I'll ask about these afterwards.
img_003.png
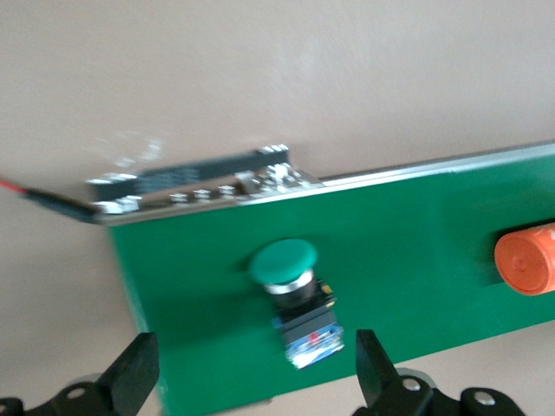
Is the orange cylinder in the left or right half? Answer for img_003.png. right
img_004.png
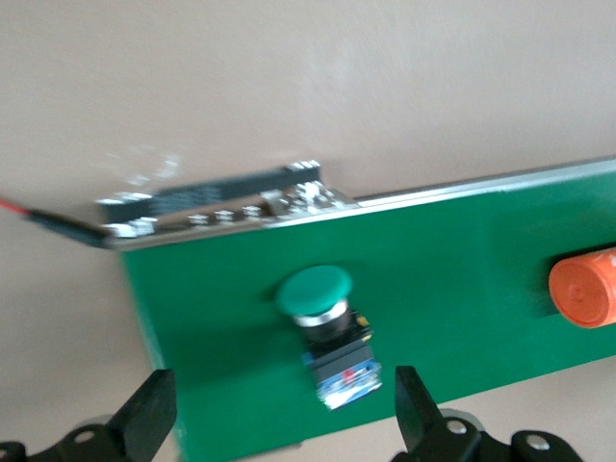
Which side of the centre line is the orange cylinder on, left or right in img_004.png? right
